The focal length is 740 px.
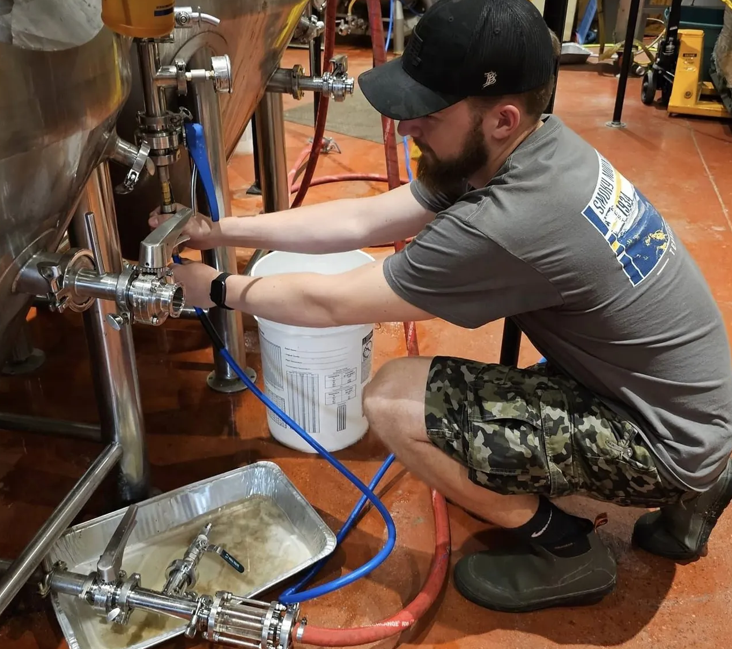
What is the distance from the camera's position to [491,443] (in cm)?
107

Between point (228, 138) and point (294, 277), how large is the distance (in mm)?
671

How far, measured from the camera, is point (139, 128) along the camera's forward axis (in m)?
1.05

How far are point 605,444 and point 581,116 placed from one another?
2806 millimetres

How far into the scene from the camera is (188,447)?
148 centimetres

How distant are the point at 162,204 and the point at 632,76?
12.6 ft

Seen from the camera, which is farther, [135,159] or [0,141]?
[135,159]

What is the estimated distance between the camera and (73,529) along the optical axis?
1.15 m

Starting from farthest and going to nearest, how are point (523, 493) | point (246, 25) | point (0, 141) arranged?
point (246, 25) > point (523, 493) > point (0, 141)

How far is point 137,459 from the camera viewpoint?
4.16ft

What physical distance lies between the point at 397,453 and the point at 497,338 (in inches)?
28.7

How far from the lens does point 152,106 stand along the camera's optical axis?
1018 millimetres

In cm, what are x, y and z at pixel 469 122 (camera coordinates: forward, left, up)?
(101, -14, 27)

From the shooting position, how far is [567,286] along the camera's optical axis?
973 mm

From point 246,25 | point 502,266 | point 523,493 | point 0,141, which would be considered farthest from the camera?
point 246,25

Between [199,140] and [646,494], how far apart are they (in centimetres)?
84

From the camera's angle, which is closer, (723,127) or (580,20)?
(723,127)

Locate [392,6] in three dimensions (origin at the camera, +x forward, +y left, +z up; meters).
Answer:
(4.26, -0.15, 1.84)

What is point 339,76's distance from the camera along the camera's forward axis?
5.57ft

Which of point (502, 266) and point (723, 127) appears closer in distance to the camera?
point (502, 266)

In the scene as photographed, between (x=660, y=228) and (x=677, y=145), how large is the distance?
2.36 metres

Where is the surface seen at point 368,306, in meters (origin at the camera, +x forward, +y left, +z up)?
(1.02, 0.00, 0.03)

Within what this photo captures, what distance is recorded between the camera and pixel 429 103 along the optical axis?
978mm
